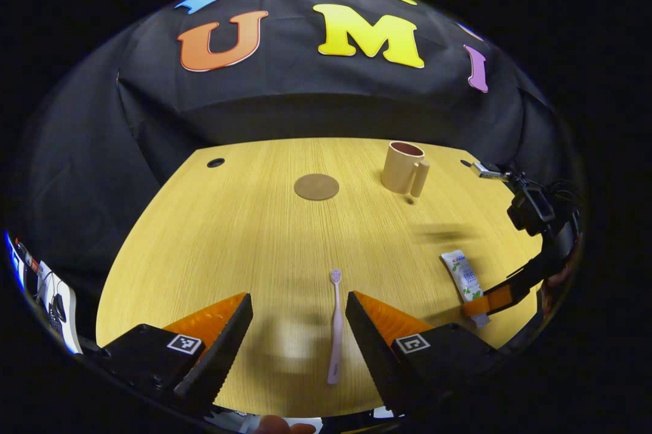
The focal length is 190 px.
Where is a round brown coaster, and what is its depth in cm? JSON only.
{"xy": [316, 187], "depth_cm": 40.9}
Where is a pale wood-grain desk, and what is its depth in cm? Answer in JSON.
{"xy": [255, 239], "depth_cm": 30.4}
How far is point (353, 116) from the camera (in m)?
0.572
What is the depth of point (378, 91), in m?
0.485
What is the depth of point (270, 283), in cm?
24.5
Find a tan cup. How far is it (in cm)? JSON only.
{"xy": [400, 168], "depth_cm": 34.4}
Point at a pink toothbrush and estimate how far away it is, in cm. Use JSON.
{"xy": [336, 327], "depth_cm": 19.1}
